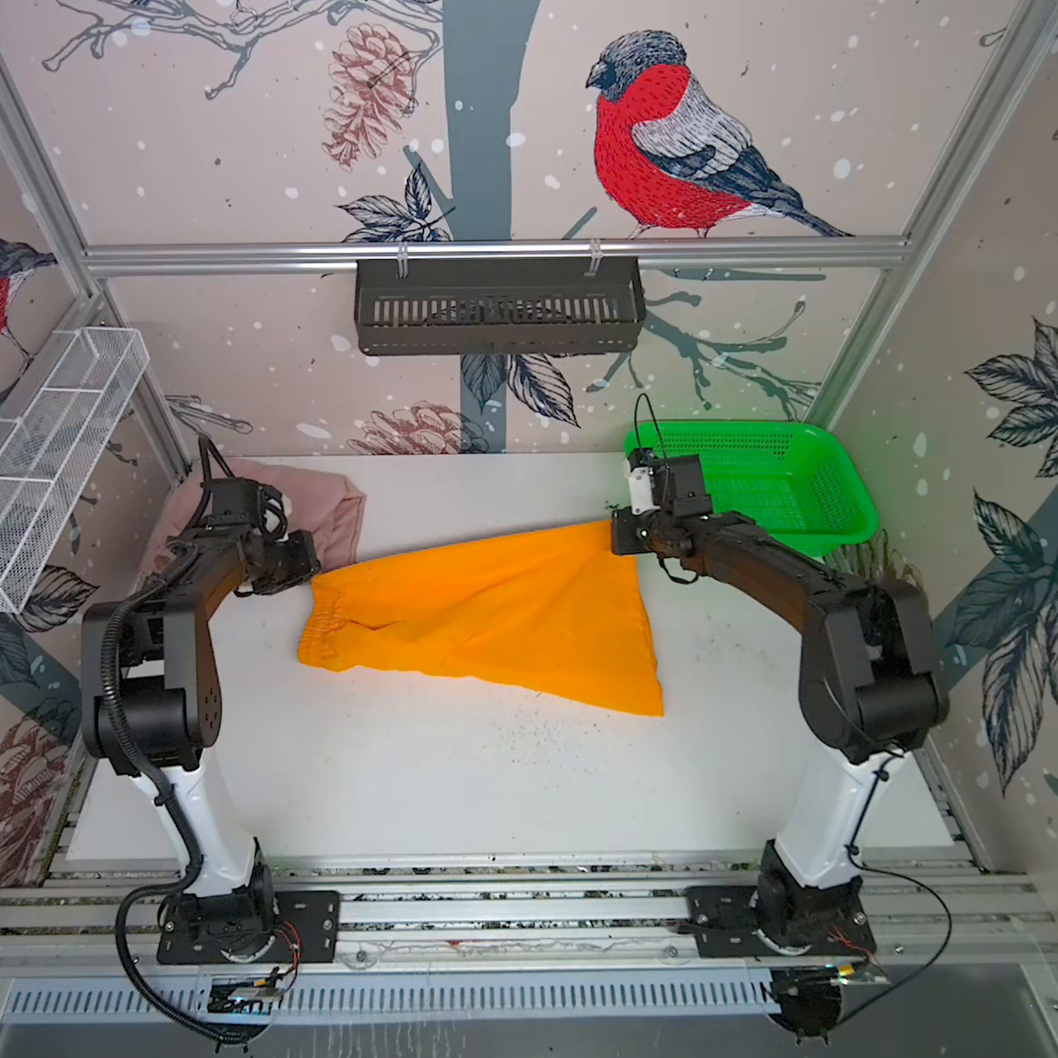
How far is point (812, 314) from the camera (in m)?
1.04
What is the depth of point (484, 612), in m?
0.98
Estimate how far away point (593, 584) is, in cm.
99.3
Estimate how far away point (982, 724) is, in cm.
83.6
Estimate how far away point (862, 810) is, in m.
0.58
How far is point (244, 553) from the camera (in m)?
0.73
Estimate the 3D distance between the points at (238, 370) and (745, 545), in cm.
85.5
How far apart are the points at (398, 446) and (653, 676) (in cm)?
62.3
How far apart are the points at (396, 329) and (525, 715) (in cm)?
58.1
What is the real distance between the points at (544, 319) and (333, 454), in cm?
47.7
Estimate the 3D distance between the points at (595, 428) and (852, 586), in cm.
69.4
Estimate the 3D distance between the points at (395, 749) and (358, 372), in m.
0.62
